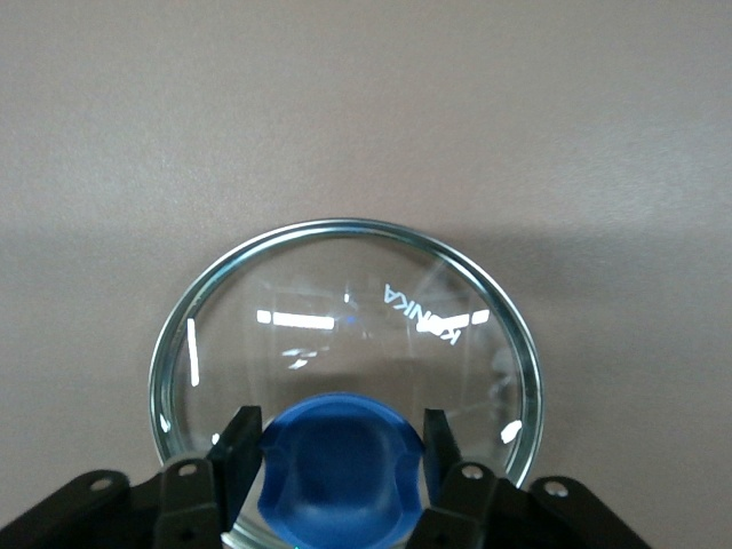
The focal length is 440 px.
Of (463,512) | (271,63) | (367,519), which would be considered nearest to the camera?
(463,512)

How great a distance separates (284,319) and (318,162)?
0.07 m

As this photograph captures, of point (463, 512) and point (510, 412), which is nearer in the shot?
point (463, 512)

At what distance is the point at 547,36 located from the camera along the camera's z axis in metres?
0.19

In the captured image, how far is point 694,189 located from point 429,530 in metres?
0.19

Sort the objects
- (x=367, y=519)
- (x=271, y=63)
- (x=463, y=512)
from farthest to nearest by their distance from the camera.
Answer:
(x=271, y=63) → (x=367, y=519) → (x=463, y=512)

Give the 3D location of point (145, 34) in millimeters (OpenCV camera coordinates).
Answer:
(-94, -103, 184)

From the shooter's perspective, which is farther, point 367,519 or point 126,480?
point 367,519

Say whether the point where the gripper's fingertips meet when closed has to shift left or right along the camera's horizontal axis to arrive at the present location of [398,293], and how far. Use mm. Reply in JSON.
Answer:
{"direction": "right", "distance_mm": 23}

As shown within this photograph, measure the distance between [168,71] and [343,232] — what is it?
0.330 feet

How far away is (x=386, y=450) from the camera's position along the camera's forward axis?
15.2 centimetres

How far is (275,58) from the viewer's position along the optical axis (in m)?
0.19

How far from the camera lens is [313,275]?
0.19 meters

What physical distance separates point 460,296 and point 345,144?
0.273ft

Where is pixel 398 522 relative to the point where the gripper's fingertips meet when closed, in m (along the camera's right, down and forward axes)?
(0.020, 0.020, -0.015)

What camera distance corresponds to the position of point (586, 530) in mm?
92

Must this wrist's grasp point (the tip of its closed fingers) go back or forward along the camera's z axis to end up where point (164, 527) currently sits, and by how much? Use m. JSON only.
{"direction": "back", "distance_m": 0.077}

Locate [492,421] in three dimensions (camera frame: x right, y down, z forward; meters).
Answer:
(0.057, 0.066, 0.204)

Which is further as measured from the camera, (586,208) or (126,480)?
(586,208)

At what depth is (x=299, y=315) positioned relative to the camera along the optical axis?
19.7cm

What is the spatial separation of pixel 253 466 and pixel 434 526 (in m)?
0.08

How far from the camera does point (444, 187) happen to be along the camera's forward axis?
194 millimetres

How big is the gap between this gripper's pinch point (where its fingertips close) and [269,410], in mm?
53

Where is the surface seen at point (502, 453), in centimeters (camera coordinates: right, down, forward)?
(6.2, 8.1, 20.5)

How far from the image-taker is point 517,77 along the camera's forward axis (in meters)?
0.19

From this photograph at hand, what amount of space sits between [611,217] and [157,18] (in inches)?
8.40

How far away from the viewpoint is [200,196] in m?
0.19
